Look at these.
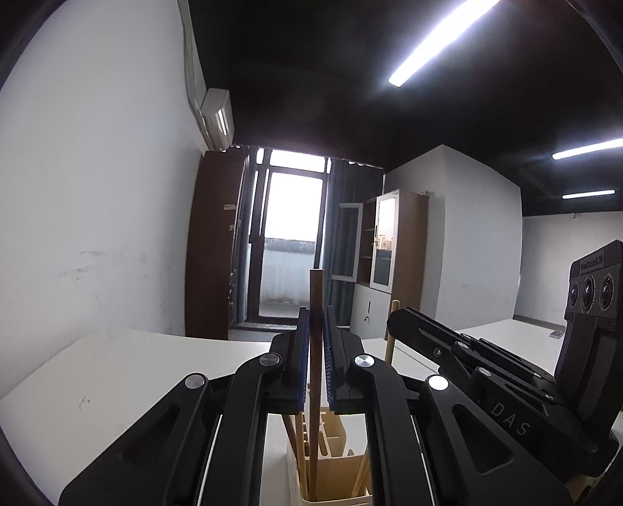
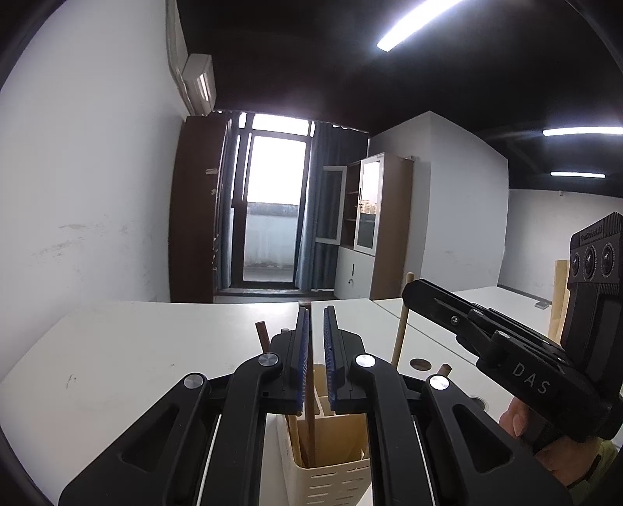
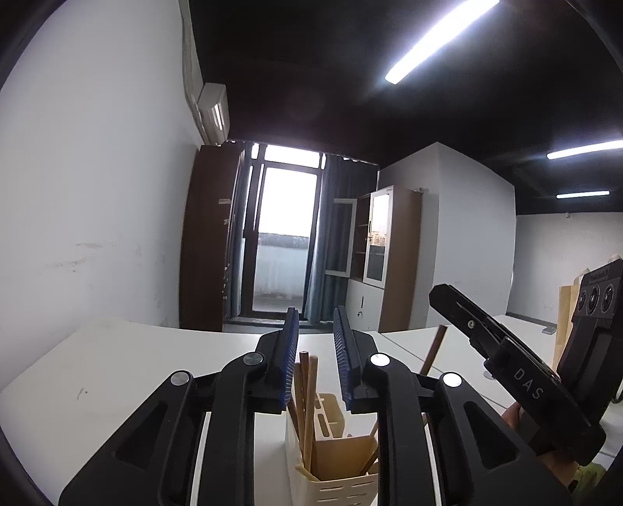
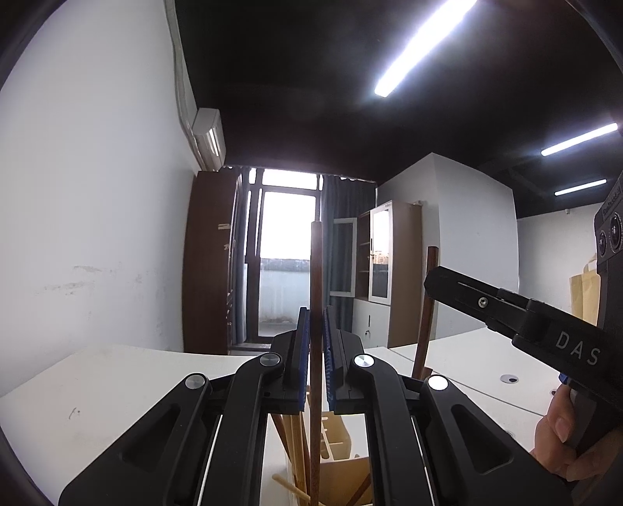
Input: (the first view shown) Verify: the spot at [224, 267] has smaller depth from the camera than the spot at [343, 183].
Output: Yes.
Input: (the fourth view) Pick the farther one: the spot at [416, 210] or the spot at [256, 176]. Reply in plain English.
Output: The spot at [256, 176], I'd say.
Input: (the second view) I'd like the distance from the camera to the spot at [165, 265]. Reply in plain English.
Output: Maybe 170 centimetres.
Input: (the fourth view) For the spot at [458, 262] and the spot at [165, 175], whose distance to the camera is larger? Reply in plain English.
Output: The spot at [458, 262] is further.
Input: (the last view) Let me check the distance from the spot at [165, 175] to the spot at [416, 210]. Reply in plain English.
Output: I'd say 221 centimetres.
